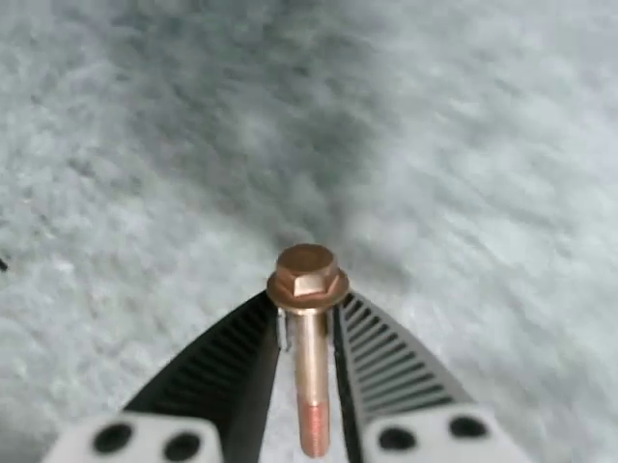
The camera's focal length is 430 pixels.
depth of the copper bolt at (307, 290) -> 11.1cm
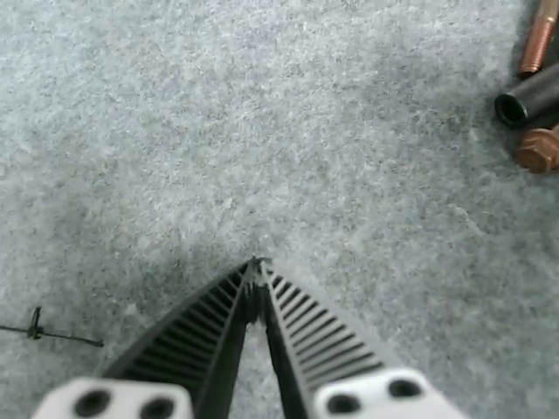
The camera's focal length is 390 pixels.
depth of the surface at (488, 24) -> 19.6cm
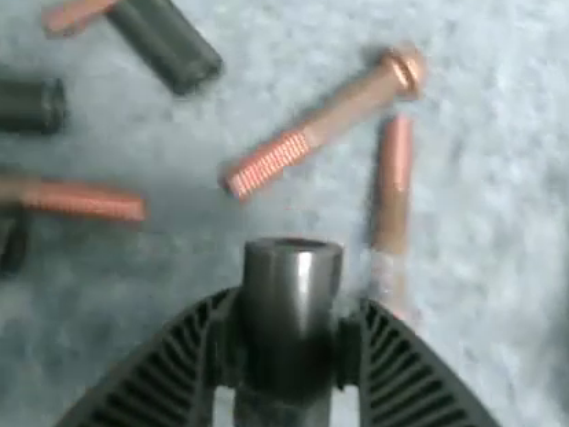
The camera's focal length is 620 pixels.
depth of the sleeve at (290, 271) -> 10.7cm
